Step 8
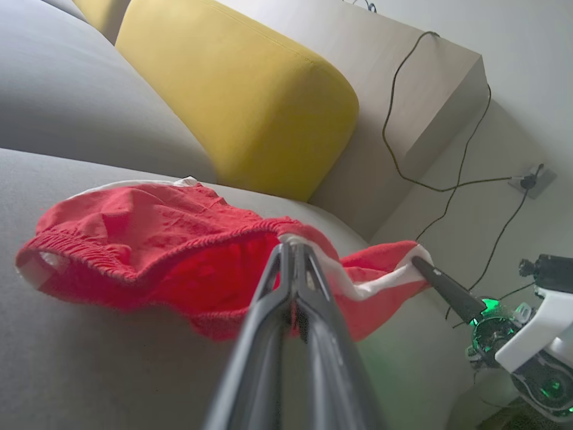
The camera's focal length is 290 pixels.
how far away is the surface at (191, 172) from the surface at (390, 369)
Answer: Approx. 52.5 centimetres
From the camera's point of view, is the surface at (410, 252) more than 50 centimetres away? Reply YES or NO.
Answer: NO
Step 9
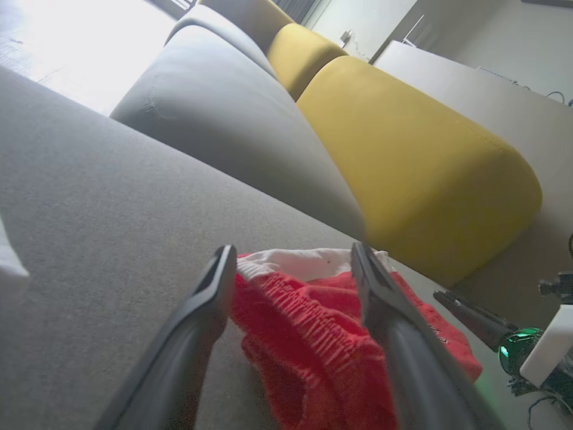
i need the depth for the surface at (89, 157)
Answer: Approx. 21.7 centimetres
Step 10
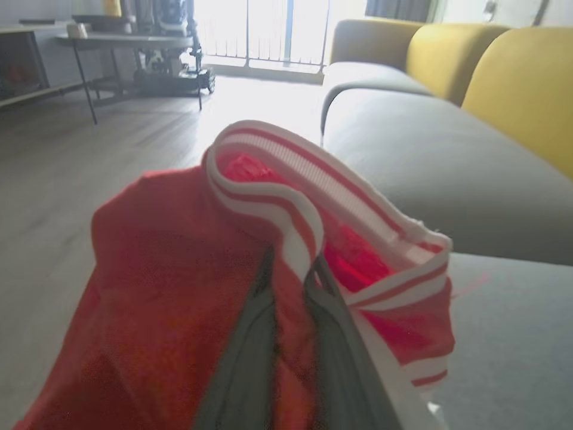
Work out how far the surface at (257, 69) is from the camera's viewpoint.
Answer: Approx. 302.6 centimetres
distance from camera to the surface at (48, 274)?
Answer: Approx. 75.1 centimetres
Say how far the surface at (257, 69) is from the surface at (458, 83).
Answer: Approx. 225.4 centimetres
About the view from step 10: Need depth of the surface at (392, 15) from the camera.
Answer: Approx. 262.8 centimetres
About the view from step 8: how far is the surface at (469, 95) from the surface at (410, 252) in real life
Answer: Approx. 68.2 centimetres
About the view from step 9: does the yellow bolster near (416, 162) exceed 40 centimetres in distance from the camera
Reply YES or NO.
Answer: YES
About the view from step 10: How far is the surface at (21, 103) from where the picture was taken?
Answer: Approx. 187.1 centimetres
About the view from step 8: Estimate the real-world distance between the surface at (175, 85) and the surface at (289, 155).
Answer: Approx. 43.2 centimetres
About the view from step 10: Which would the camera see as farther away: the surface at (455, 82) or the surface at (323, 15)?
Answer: The surface at (323, 15)
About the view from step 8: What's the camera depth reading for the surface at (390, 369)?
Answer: Approx. 35.2 centimetres
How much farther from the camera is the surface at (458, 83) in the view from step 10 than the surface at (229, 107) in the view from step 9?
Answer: 70.7 centimetres
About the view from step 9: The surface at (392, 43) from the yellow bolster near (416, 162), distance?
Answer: Approx. 116.4 centimetres
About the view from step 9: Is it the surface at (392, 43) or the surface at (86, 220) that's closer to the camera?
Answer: The surface at (86, 220)
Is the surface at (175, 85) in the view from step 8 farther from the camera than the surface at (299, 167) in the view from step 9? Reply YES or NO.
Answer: YES
